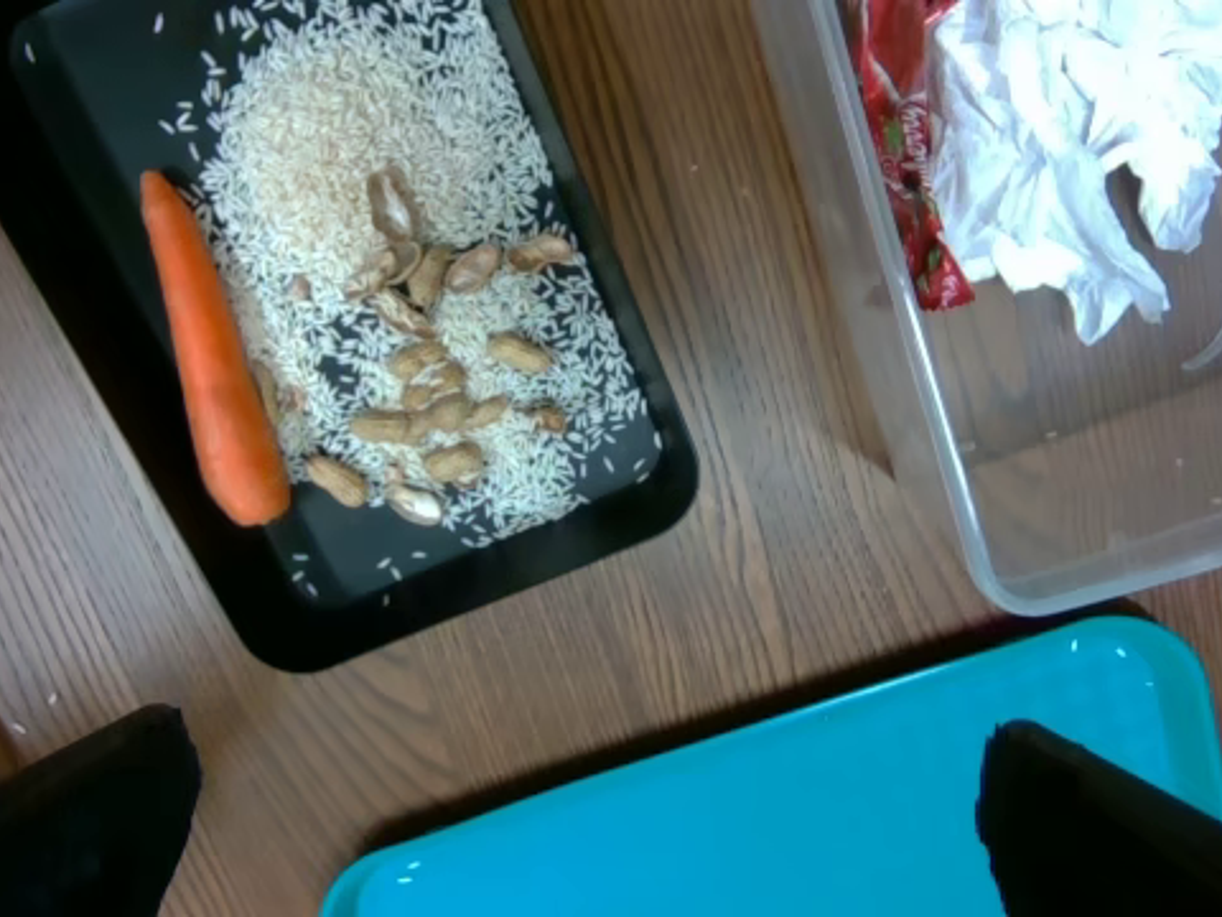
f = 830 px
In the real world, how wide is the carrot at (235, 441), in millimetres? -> 22 mm
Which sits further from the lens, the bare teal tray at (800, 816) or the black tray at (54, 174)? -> the bare teal tray
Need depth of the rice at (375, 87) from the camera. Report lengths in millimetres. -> 297 mm
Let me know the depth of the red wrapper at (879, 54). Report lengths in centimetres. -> 27.3 cm
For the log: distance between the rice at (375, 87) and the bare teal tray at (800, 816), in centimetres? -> 35.9 cm
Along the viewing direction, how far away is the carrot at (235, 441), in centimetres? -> 30.8 cm
